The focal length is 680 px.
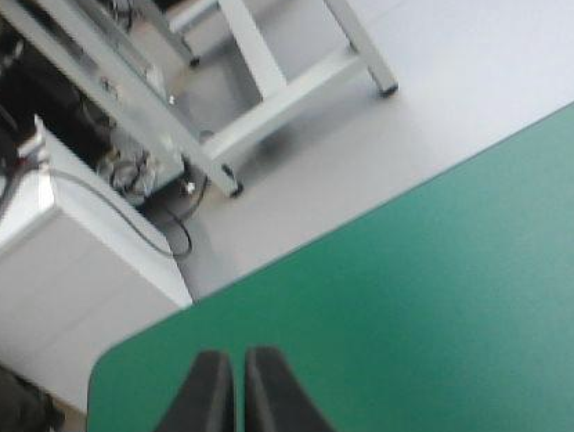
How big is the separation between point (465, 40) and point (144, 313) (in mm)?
1060

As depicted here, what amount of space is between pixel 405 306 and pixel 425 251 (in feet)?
0.169

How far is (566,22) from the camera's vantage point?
1.653 metres

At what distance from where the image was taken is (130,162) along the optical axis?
2110 mm

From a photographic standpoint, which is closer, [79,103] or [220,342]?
[220,342]

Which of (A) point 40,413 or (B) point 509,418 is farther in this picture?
(A) point 40,413

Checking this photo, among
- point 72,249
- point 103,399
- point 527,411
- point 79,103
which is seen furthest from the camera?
point 79,103

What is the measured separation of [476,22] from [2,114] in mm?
1379

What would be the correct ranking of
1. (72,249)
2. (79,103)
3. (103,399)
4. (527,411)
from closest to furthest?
(527,411) → (103,399) → (72,249) → (79,103)

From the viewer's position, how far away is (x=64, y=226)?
1339mm

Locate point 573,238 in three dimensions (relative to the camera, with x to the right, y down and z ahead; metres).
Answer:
(0.200, 0.016, 0.503)

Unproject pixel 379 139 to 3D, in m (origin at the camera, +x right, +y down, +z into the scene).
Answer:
(0.229, -0.191, 1.730)

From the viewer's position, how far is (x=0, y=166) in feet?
4.884

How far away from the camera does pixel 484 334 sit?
1.606 feet

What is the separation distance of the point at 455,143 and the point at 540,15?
40.9cm

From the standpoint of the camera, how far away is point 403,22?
2.003 m

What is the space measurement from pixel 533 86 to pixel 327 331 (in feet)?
3.935

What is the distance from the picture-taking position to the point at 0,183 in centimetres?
148.0

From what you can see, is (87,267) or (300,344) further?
(87,267)

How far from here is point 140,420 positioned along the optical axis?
0.591 metres

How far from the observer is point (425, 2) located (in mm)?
2011

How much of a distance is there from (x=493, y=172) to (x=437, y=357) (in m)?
0.169

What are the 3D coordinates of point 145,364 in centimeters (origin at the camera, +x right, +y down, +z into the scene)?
(-13.2, 14.0, 63.2)
